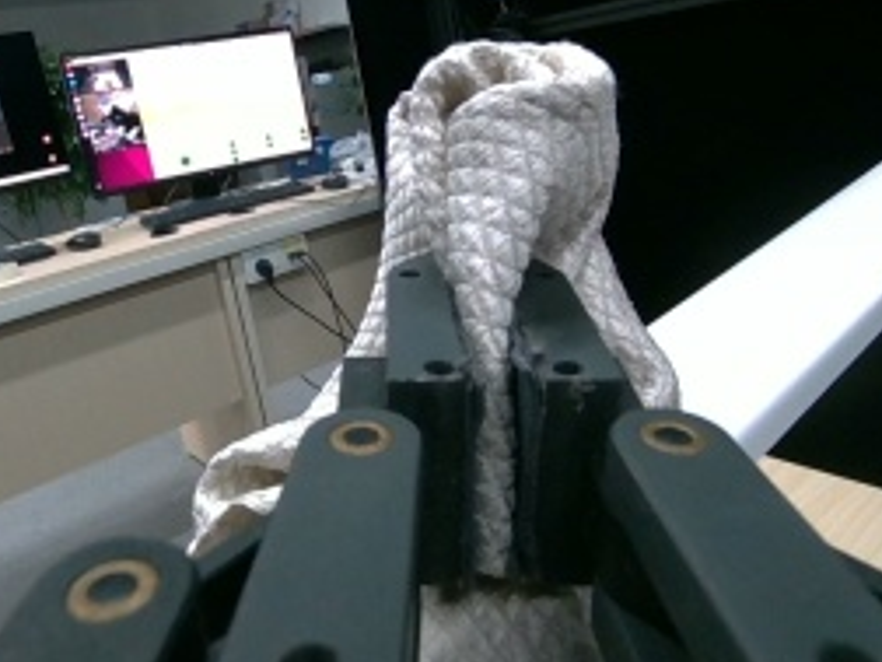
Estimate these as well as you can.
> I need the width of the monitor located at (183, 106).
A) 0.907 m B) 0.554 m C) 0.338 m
C
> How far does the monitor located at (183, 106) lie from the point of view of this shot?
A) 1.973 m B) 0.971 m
A
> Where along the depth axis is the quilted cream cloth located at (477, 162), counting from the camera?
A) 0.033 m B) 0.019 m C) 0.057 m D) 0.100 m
D
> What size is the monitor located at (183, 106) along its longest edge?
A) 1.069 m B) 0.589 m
B
